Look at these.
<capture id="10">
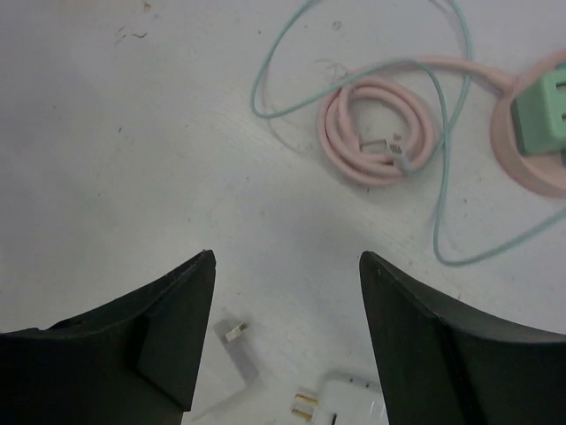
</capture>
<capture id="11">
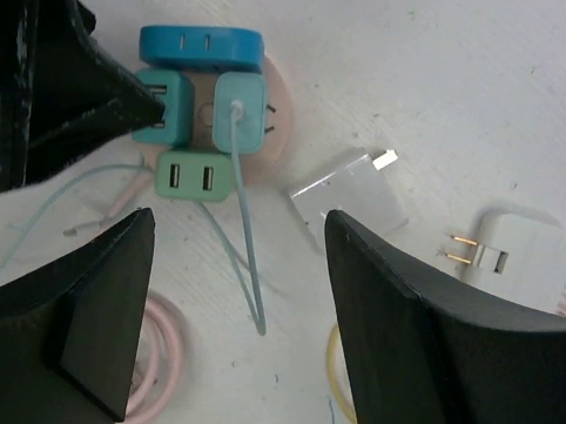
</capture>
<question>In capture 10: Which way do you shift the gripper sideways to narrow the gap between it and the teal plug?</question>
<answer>Right</answer>
